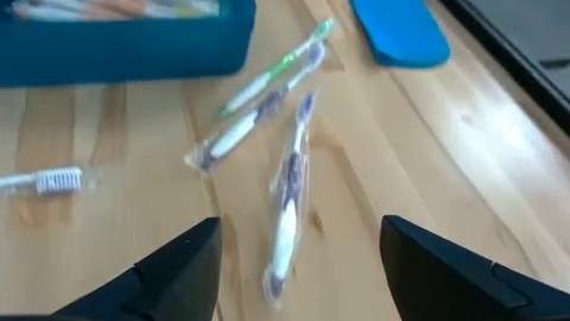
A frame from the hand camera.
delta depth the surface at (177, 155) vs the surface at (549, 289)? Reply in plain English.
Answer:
The surface at (177, 155) is farther from the camera than the surface at (549, 289) by 24.8 centimeters.
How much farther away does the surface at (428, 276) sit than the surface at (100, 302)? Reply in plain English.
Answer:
In this image, the surface at (428, 276) is behind the surface at (100, 302) by roughly 2.2 centimeters.
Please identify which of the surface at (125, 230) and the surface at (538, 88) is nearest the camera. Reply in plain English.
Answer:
Of the surface at (125, 230) and the surface at (538, 88), nearest the camera position is the surface at (125, 230).
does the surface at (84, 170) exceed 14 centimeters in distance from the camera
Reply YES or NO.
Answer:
YES
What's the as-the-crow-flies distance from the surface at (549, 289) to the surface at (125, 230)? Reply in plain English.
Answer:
The distance from the surface at (549, 289) to the surface at (125, 230) is 25.6 centimeters.
